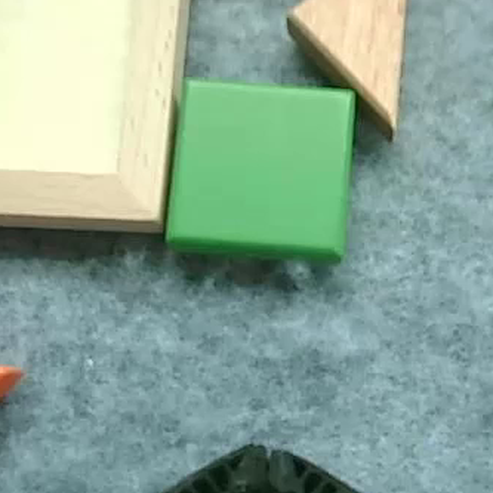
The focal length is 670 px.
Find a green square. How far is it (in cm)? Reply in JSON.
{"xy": [262, 168], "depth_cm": 13.2}
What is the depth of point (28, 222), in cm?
13.6
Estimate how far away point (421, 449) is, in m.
0.135
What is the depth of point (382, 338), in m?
0.139
